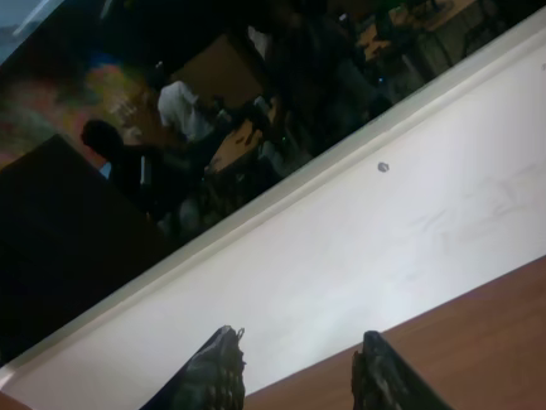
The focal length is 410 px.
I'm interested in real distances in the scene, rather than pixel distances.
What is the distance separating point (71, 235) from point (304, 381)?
1.971 feet

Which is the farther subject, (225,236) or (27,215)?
(27,215)

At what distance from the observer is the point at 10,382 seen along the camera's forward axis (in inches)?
40.50

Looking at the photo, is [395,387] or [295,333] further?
[295,333]

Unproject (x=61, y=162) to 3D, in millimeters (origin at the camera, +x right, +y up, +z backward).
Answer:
(-430, 88, -860)

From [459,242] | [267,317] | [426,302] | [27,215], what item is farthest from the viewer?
[27,215]

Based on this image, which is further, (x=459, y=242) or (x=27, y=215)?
(x=27, y=215)

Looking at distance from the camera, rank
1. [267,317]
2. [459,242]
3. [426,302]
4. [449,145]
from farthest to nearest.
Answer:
[267,317] → [426,302] → [459,242] → [449,145]

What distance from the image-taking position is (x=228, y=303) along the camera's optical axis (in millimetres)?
845

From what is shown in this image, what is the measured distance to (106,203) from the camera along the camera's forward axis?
2.915 ft

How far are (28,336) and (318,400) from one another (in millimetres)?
726

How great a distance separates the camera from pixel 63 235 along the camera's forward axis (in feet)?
3.037

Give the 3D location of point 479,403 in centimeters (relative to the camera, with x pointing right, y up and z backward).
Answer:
(32.2, -30.8, -61.5)

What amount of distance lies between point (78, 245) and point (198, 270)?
31.0cm

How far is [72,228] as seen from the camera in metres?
0.917

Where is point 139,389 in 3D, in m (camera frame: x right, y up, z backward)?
(-0.317, -0.440, -1.005)

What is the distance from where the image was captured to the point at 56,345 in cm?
96.1

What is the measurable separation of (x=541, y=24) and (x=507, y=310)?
47.0 cm

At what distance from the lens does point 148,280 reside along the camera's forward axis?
85.0cm

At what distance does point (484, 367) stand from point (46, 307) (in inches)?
37.37

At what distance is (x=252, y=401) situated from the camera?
95.2cm

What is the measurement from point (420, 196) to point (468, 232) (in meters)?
0.122

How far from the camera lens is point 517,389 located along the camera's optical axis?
0.592m
